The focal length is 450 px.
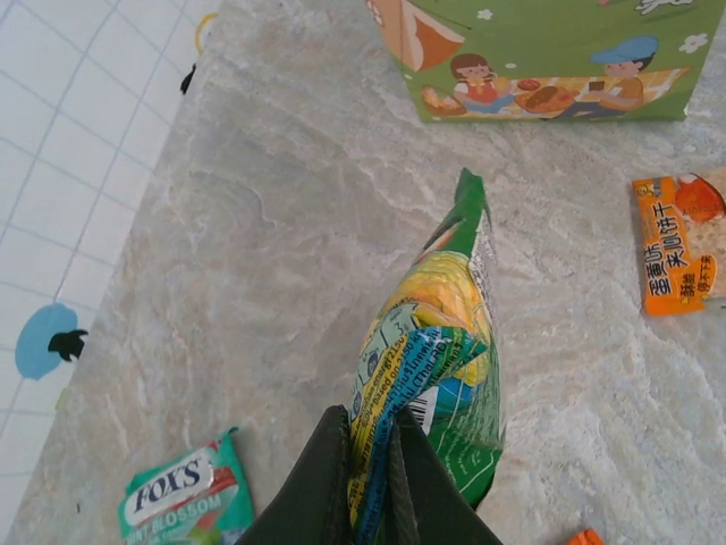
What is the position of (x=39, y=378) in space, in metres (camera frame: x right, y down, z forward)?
(-0.379, 0.122, 0.517)

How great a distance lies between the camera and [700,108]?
32.0 centimetres

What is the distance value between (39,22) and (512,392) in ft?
1.944

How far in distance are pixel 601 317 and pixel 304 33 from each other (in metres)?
0.457

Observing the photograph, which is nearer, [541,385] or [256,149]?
[541,385]

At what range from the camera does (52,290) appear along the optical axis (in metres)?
0.517

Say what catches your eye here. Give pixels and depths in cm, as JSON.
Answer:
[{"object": "green packet", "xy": [437, 351], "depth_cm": 8.0}, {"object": "teal packet", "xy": [187, 500], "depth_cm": 37.0}]

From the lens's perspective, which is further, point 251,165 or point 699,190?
point 251,165

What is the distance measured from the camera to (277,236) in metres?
0.453

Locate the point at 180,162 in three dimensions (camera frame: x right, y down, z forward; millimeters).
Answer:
(-228, -141, 558)

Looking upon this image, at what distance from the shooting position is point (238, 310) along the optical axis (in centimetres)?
44.5

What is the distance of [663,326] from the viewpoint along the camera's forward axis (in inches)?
11.42

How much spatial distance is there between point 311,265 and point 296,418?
139 mm

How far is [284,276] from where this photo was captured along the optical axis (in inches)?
17.08

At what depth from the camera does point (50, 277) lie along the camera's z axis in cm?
51.3

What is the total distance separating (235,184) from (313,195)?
4.39 inches

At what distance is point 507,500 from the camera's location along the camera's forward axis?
298 millimetres

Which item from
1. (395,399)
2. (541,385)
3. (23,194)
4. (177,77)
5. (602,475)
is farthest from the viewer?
(177,77)
